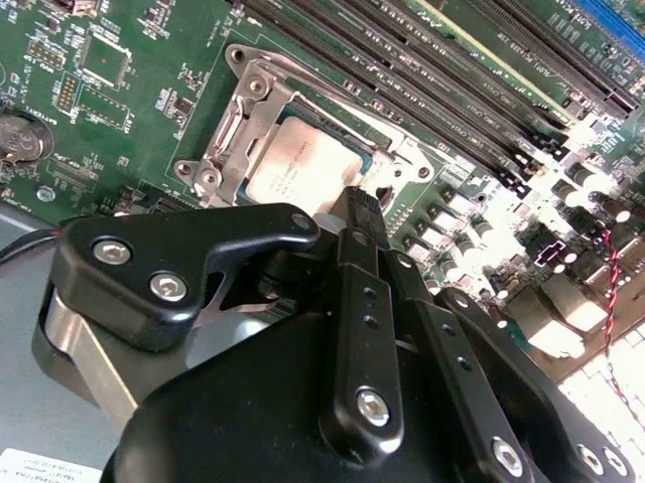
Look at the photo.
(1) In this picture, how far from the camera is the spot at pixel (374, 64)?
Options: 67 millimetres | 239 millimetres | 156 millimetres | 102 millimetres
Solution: 156 millimetres
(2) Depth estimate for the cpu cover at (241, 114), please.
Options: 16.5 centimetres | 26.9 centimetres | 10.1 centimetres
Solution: 16.5 centimetres
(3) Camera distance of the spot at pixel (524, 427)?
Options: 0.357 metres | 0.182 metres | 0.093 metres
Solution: 0.093 metres
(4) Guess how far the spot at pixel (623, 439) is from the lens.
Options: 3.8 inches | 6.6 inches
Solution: 6.6 inches
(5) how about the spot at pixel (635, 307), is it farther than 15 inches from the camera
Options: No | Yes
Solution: No
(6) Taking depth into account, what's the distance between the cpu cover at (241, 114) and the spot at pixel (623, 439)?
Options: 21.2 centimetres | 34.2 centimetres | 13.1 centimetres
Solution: 21.2 centimetres
